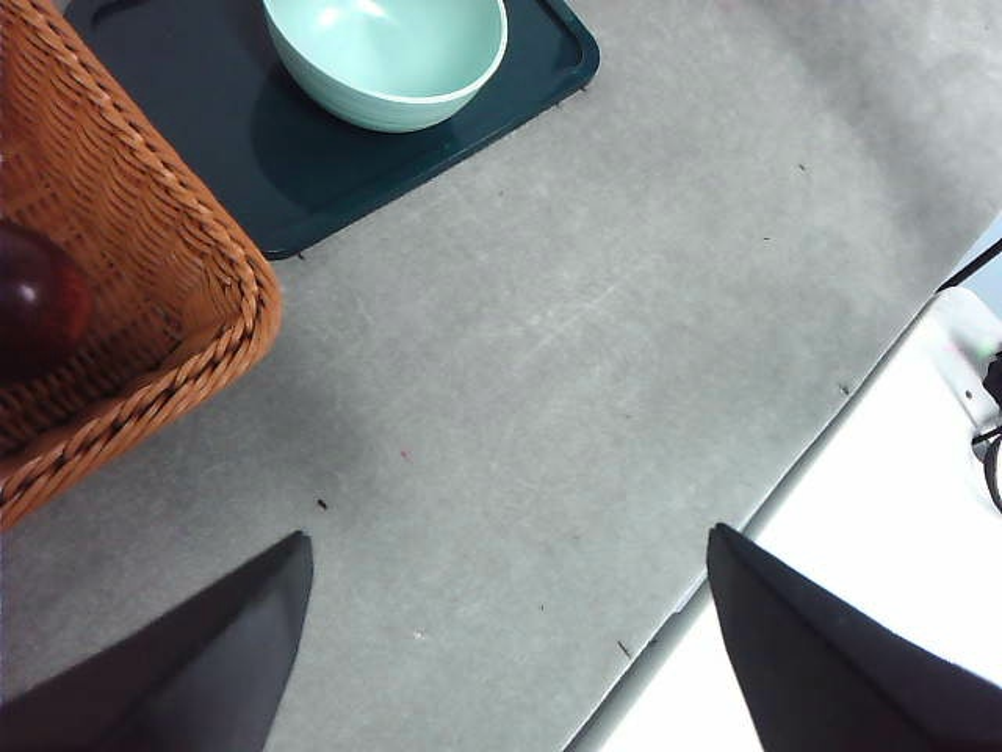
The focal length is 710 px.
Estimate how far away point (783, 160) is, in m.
0.49
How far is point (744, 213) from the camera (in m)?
0.46
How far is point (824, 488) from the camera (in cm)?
41.2
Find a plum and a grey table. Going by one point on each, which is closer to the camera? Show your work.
Plum: at (33, 301), depth: about 24.7 cm
Grey table: at (595, 361), depth: about 38.8 cm
Depths: 24.7 < 38.8
Closer to the camera: plum
